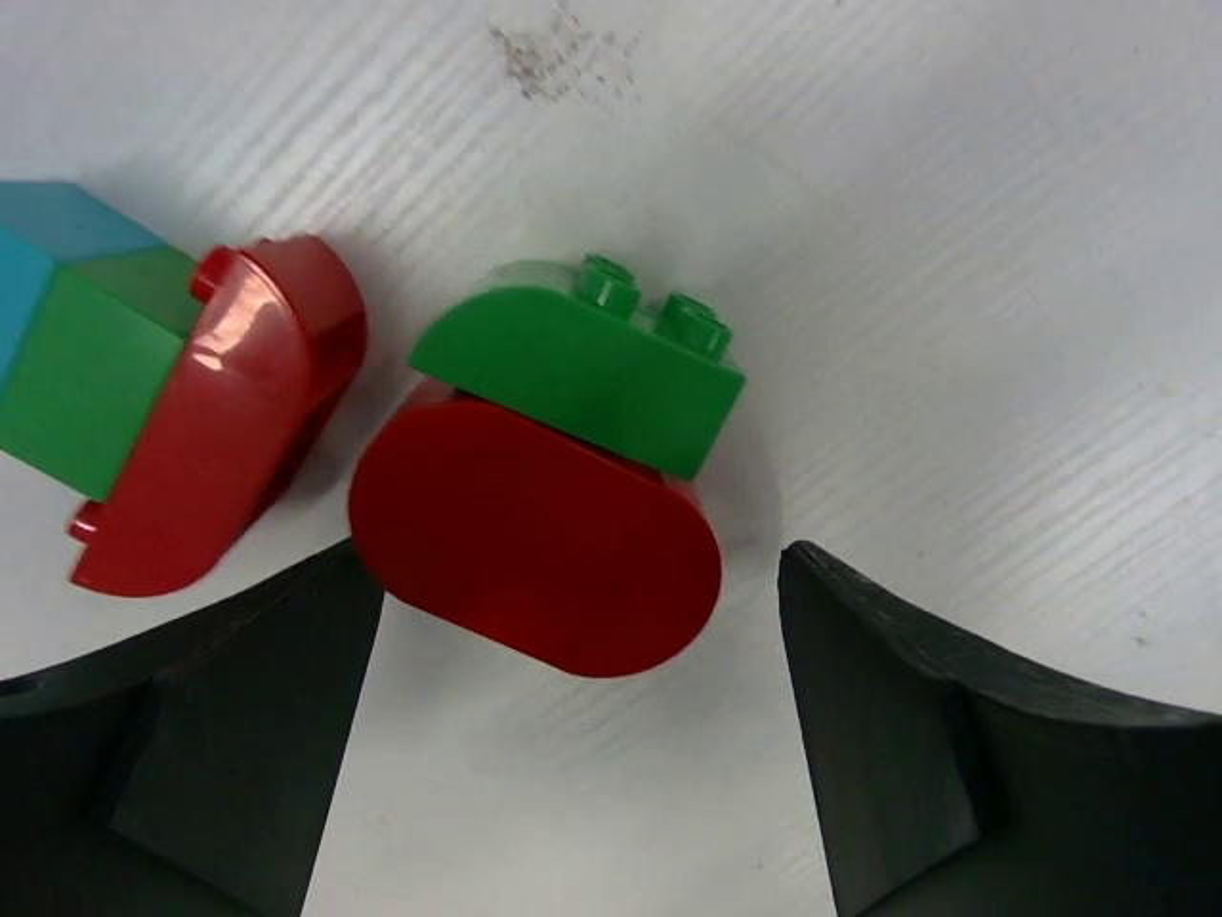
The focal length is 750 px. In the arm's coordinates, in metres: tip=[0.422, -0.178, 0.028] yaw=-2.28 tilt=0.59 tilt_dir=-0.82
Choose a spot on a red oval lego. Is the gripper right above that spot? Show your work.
Red oval lego: pixel (537, 545)
Spot straight below the gripper: (576, 554)
Error right in the image ≈ -0.007 m
Error up in the image ≈ 0.014 m
Image right, in the arm's axes = (cos(yaw), sin(yaw)) = (cos(-2.28), sin(-2.28)) = (-0.651, -0.759)
Image up, in the arm's axes = (-sin(yaw), cos(yaw)) = (0.759, -0.651)
Move = error right * image right + error up * image up = -0.007 * (-0.651, -0.759) + 0.014 * (0.759, -0.651) = (0.015, -0.004) m
Target = tip + move = (0.422, -0.178) + (0.015, -0.004) = (0.437, -0.182) m
Distance to move = sqrt(0.015^2 + (-0.004)^2) = 0.016 m
Lined up (within 0.02 m)? 0.016 < 0.02, so yes
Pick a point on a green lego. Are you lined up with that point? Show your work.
Green lego: pixel (583, 373)
Spot straight below the gripper: (576, 554)
Error right in the image ≈ 0.001 m
Error up in the image ≈ 0.042 m
Image right, in the arm's axes = (cos(yaw), sin(yaw)) = (cos(-2.28), sin(-2.28)) = (-0.651, -0.759)
Image up, in the arm's axes = (-sin(yaw), cos(yaw)) = (0.759, -0.651)
Move = error right * image right + error up * image up = 0.001 * (-0.651, -0.759) + 0.042 * (0.759, -0.651) = (0.031, -0.028) m
Target = tip + move = (0.422, -0.178) + (0.031, -0.028) = (0.453, -0.206) m
Distance to move = sqrt(0.031^2 + (-0.028)^2) = 0.042 m
Lined up (within 0.02 m)? 0.042 >= 0.02, so no
